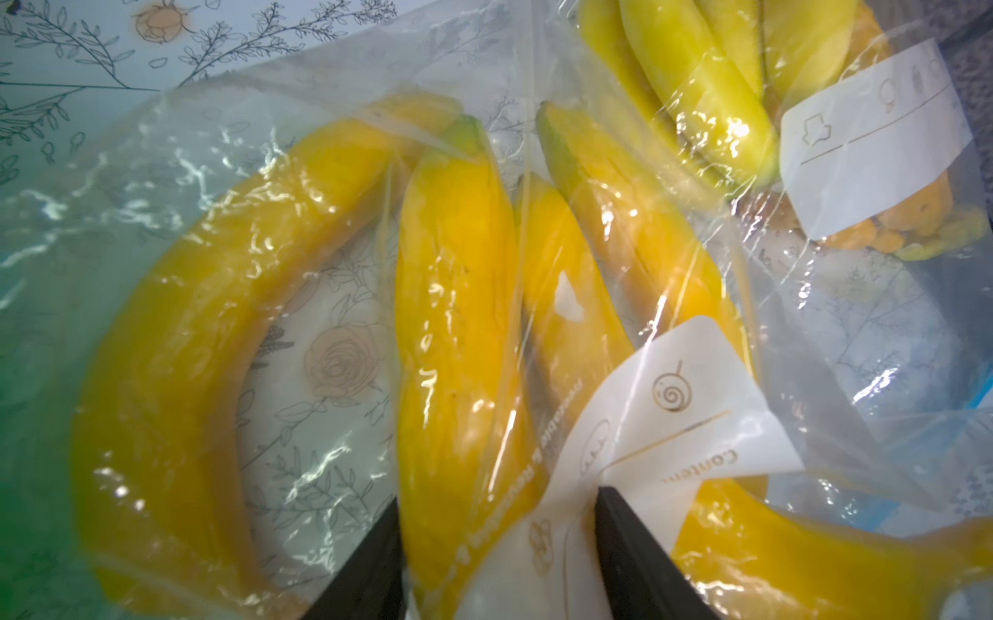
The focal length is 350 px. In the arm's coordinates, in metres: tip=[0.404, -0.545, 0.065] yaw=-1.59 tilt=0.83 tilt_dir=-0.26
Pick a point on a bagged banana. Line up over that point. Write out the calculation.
Bagged banana: pixel (455, 321)
Spot straight below the gripper: (474, 484)
Offset right in the image ≈ -0.017 m
Offset up in the image ≈ 0.043 m
Image right, in the arm's axes = (cos(yaw), sin(yaw)) = (cos(-1.59), sin(-1.59)) = (-0.019, -1.000)
Image up, in the arm's axes = (-sin(yaw), cos(yaw)) = (1.000, -0.019)
Move = offset right × image right + offset up × image up = -0.017 × (-0.019, -1.000) + 0.043 × (1.000, -0.019) = (0.043, 0.016) m
New position = tip + move = (0.404, -0.545) + (0.043, 0.016) = (0.447, -0.529) m
Length of the move = √(0.043² + 0.016²) = 0.046 m
Lined up before moving (within 0.02 m)? 0.046 ≥ 0.02, so no
